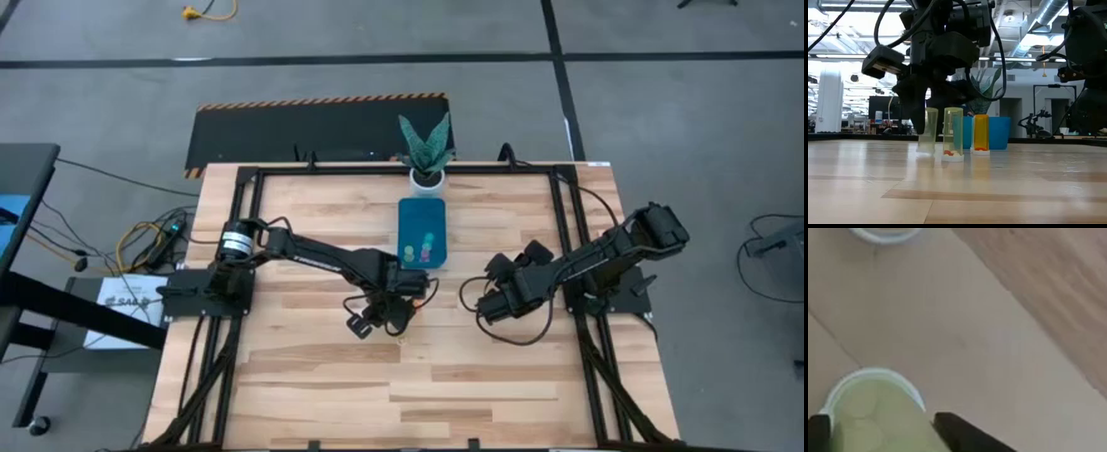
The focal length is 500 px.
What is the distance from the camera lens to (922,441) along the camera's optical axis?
79 mm

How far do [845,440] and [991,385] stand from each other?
0.07m

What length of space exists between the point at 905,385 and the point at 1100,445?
2.48 inches

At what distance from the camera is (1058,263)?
0.489 feet

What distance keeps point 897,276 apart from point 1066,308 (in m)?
0.05

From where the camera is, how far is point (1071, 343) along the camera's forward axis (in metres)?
0.15

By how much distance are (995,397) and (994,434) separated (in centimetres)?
1.1

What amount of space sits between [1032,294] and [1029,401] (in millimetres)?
31

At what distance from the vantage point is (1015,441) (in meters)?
0.15

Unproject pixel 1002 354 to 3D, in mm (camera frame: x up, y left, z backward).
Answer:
(-4, -12, -146)

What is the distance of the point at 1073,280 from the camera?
0.495 ft

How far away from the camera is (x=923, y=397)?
0.14 m

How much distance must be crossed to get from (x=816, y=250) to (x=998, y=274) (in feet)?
0.17

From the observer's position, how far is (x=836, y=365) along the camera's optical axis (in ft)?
0.43

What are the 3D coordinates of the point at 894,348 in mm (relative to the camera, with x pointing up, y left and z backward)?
(-2, 17, -136)

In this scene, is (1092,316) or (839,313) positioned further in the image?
(1092,316)

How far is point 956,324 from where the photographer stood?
14.1 cm

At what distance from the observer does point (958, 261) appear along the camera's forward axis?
13.9cm

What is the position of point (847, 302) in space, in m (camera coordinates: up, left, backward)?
(0.010, 0.029, -0.130)
